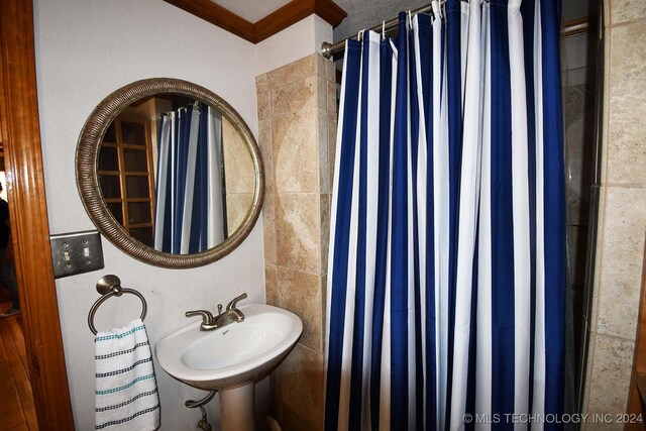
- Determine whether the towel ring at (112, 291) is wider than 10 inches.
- no
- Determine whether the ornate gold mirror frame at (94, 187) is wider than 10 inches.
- yes
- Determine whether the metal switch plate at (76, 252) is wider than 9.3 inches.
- no
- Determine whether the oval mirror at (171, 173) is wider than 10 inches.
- yes
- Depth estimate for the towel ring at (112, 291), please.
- 78.5 centimetres
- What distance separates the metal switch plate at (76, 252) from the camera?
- 74.2 centimetres
